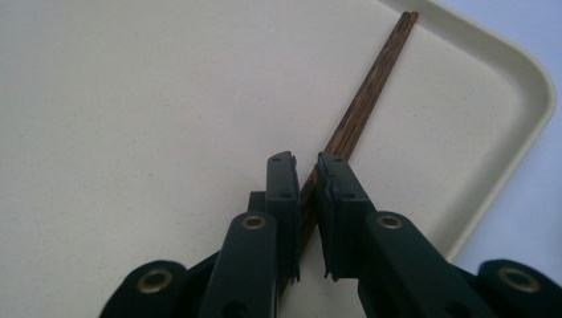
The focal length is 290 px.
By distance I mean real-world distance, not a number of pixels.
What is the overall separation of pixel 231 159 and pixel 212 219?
0.091 feet

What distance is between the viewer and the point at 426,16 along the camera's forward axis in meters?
0.166

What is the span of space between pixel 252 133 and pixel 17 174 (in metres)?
0.102

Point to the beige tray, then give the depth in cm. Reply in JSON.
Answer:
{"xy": [530, 92], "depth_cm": 14.3}

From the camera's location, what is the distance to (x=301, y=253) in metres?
0.106

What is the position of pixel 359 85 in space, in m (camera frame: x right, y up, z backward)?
(0.041, 0.038, -0.150)

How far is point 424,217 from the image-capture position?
0.119 meters

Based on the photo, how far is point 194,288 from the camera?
59 mm

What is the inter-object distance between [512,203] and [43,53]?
0.798 ft

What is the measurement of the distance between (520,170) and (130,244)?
0.173 meters

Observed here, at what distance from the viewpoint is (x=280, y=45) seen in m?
0.161

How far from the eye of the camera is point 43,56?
15.3 centimetres

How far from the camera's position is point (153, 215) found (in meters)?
0.117

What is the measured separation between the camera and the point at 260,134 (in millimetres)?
135

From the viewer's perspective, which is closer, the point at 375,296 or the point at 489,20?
the point at 375,296

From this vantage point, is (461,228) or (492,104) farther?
(492,104)

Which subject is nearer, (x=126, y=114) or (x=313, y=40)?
(x=126, y=114)

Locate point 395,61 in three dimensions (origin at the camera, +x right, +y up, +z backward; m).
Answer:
(0.063, 0.053, -0.156)
